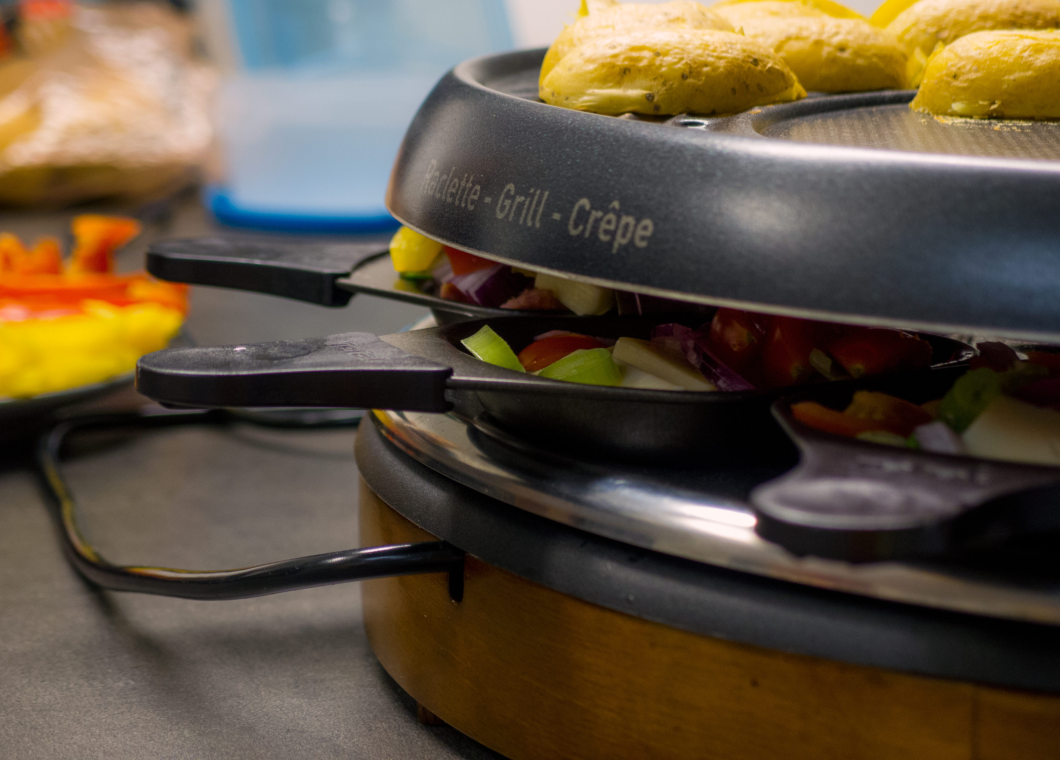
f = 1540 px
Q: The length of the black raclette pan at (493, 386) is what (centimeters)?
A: around 15.8 centimetres
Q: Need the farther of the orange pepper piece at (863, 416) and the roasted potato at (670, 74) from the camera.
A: the roasted potato
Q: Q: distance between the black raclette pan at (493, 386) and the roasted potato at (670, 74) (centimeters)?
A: around 9.1 centimetres
